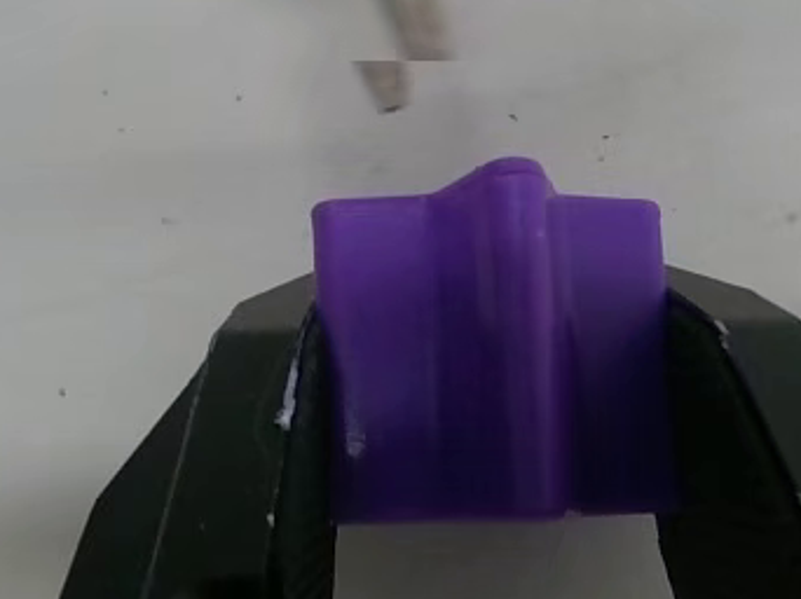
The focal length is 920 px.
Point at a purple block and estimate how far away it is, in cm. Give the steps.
Pixel: (490, 345)
Edge pixels: (484, 163), (504, 521)
Apparent size = sqrt((504 - 484)**2 + (521 - 163)**2) = 359 px
Real size ~ 3.0 cm
Depth = focal length * real size / apparent size = 920 * 3.0 / 359 = 7.7 cm
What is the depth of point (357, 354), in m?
0.081
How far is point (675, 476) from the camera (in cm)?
7.8
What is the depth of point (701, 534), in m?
0.074
